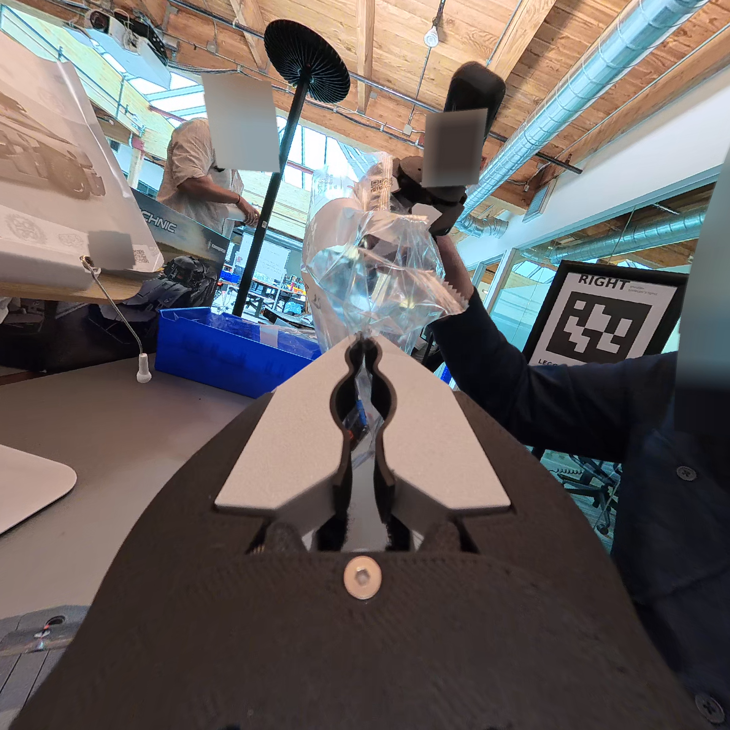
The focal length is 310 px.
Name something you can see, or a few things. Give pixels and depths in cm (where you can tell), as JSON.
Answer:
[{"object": "blue bin", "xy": [233, 347], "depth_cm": 50.9}, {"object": "grey table", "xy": [99, 426], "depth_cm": 32.7}, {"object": "clear plastic bag", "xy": [367, 272]}]

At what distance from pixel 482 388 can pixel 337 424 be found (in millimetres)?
403

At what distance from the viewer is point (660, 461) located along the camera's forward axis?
0.312 metres

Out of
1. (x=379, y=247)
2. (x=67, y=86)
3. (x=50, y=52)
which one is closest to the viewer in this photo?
(x=379, y=247)

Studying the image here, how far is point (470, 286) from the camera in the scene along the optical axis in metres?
0.371

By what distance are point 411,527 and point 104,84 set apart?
7.449 m

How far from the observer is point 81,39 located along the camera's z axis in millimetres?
3748

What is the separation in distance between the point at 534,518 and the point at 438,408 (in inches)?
1.38

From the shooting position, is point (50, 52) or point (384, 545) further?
point (50, 52)

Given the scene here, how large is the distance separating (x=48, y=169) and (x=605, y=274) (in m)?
0.899

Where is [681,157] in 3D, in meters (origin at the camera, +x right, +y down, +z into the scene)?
(2.084, -1.366, 2.014)

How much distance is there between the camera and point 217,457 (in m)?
0.074

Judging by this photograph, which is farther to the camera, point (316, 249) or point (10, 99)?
point (10, 99)

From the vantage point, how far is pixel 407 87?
348.6 centimetres

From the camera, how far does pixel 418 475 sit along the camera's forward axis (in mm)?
70

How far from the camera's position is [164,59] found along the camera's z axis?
11.249ft

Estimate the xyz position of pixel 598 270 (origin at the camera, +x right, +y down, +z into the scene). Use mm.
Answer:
(530, -214, 696)

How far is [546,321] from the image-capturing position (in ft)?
2.500
